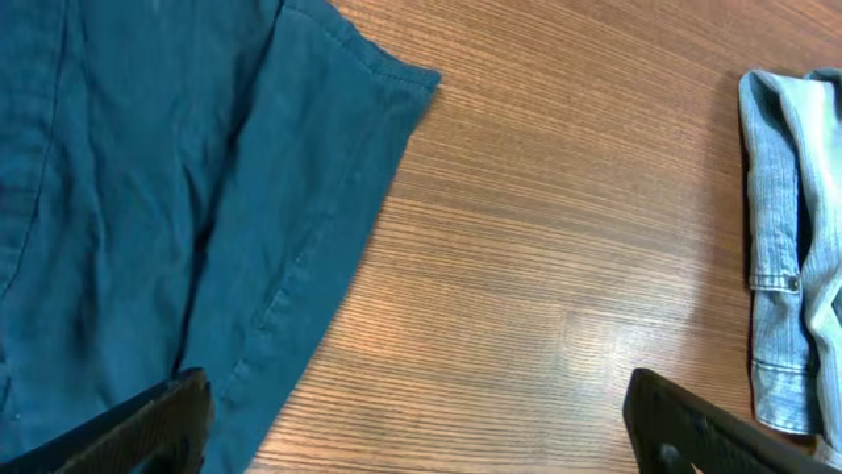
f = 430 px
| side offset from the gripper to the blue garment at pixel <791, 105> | 25 centimetres to the right |
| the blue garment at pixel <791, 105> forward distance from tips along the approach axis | 22 centimetres |
